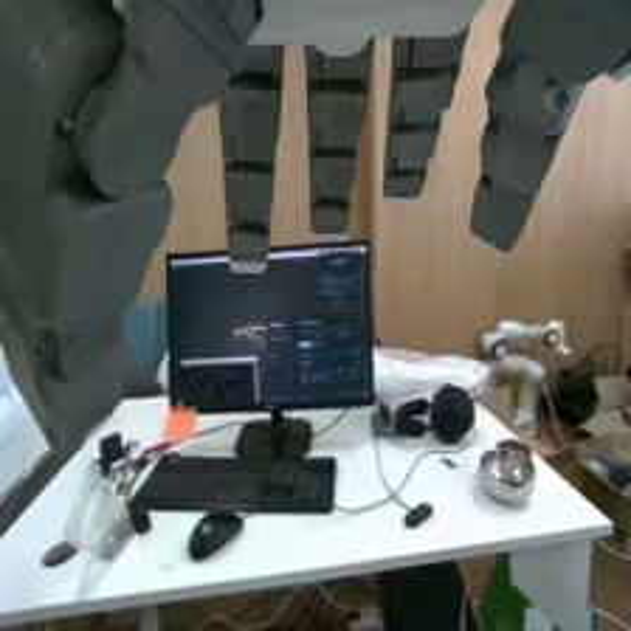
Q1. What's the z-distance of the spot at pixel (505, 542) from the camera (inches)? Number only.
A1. 28.1

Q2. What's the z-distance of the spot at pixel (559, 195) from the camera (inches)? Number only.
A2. 107.6

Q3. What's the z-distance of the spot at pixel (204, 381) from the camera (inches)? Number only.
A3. 40.0

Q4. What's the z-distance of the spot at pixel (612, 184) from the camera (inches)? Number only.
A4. 109.6

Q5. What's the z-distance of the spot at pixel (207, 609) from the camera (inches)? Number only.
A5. 61.7

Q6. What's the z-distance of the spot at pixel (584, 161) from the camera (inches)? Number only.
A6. 107.7

